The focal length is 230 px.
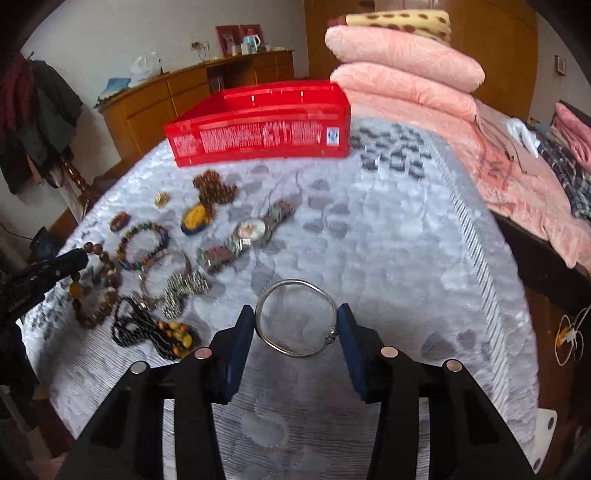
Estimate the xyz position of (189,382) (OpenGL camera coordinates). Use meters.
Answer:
(-0.034, -0.042, -0.059)

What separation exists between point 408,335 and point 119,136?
1.936m

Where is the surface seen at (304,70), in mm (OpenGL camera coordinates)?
(158, 3146, -3015)

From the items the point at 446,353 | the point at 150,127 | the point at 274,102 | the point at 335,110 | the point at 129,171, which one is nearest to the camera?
the point at 446,353

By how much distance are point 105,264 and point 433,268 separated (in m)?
0.298

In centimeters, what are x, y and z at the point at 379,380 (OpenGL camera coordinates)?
(2.8, -4.4, -6.4)

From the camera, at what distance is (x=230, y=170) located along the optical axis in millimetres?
260

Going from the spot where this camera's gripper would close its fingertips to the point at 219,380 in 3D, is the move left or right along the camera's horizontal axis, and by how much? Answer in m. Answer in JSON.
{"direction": "left", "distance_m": 0.027}

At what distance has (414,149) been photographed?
0.278 m

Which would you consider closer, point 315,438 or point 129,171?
point 315,438

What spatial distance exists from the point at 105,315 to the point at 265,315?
0.477ft

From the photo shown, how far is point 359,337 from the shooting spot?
0.087 meters

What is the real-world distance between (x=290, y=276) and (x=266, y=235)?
4.2 centimetres

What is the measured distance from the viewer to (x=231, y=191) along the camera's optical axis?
22.2 cm

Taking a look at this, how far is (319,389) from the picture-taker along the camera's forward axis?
0.108 metres

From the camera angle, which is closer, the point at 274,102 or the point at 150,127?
the point at 274,102

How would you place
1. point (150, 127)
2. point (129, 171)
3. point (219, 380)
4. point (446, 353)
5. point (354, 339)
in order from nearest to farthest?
point (219, 380) → point (354, 339) → point (446, 353) → point (129, 171) → point (150, 127)

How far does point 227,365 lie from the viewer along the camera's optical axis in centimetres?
7.3

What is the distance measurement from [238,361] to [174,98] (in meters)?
1.817

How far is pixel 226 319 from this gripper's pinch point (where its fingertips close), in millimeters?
48

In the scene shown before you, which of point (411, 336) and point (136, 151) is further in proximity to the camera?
point (136, 151)

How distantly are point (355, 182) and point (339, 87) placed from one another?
0.754 feet

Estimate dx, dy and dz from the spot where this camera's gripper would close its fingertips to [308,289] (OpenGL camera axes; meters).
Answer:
(0.008, 0.011, -0.021)

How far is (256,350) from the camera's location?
0.125 metres

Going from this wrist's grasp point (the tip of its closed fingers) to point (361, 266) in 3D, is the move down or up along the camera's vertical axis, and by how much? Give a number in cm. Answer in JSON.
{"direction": "up", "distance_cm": 2.6}

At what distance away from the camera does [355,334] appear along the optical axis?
0.089 meters

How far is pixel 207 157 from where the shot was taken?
269mm
